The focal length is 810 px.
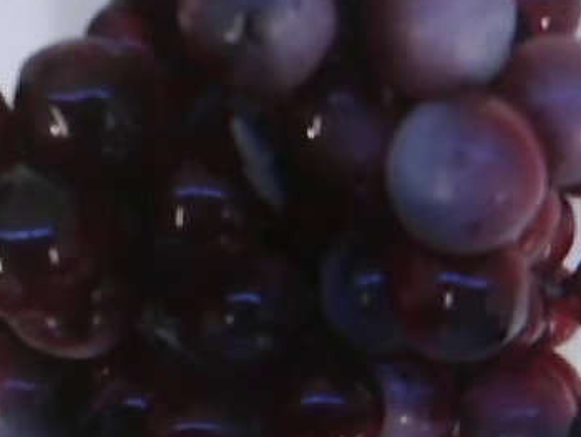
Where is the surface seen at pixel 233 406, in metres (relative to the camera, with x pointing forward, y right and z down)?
(0.113, -0.008, 0.026)

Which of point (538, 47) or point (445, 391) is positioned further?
point (445, 391)

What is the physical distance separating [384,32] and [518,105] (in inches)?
0.72

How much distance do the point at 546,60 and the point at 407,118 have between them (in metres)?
0.018

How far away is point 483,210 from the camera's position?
92 mm

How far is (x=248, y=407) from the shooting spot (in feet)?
0.374

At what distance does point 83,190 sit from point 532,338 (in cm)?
7.3

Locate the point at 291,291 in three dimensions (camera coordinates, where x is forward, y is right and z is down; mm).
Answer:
(110, 0, 10)

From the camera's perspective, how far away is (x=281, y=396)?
4.50 inches

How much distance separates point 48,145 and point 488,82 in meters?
0.053

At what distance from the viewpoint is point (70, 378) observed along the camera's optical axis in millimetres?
118

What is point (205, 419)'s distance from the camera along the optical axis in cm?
11.2

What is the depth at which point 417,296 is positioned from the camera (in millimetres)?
101

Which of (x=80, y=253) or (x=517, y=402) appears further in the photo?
(x=517, y=402)

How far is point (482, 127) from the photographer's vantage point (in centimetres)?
9.2

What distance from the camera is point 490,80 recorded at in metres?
0.099

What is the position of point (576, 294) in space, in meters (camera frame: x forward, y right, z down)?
(0.136, 0.049, 0.013)

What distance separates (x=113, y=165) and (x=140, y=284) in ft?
0.054

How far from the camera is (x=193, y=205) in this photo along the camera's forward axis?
0.104 m

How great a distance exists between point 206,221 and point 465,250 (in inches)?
1.29
